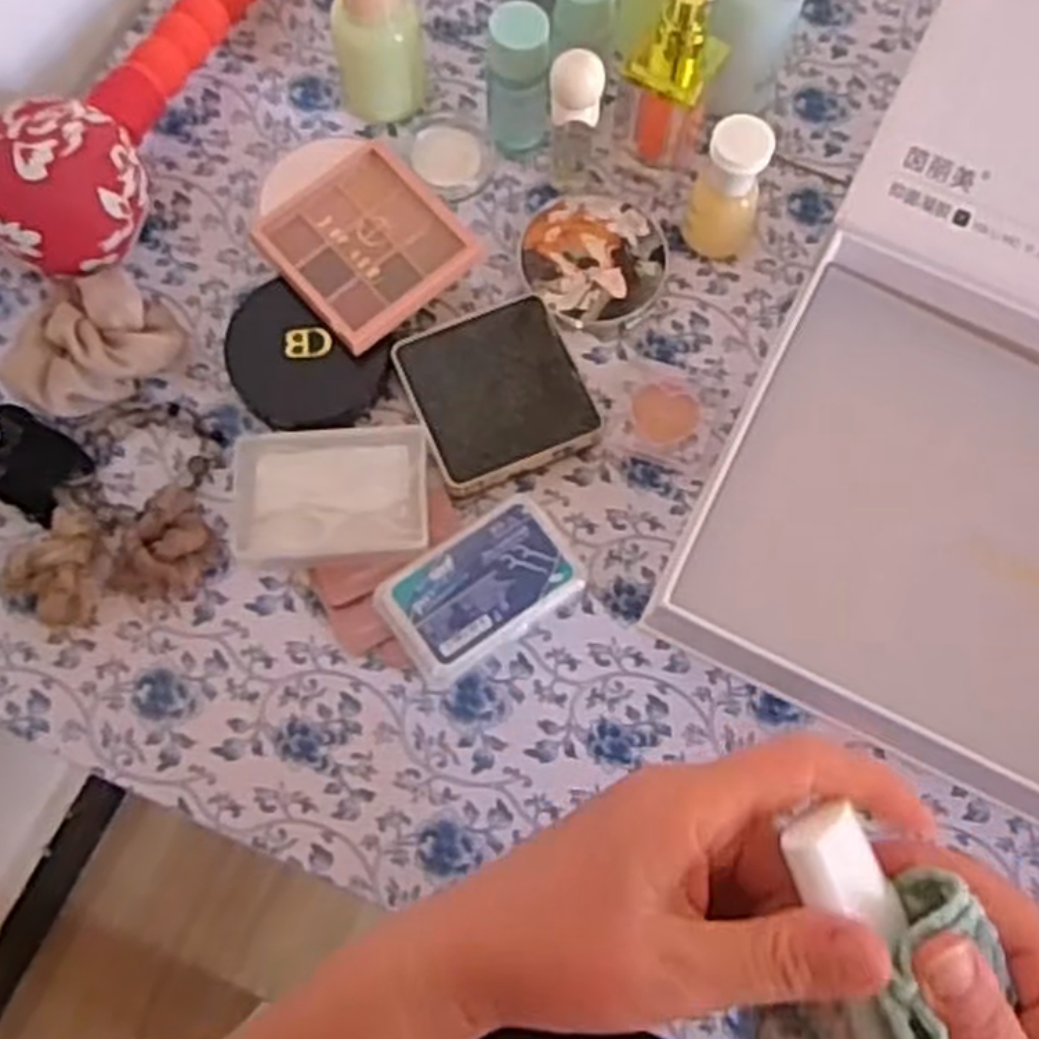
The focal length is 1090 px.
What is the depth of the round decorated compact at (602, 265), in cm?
51.5
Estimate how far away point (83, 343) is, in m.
0.456
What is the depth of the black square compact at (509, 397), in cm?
48.1
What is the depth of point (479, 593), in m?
0.441
